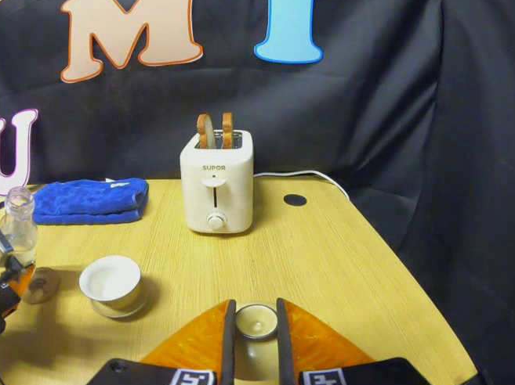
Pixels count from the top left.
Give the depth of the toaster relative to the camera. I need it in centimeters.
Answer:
It's roughly 40.3 cm from the lens.
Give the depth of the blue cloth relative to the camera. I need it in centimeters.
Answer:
It's roughly 48.7 cm from the lens.
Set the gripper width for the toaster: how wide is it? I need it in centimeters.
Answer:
Somewhere near 12.4 cm.
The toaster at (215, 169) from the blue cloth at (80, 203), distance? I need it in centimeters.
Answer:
It's about 36.4 cm.
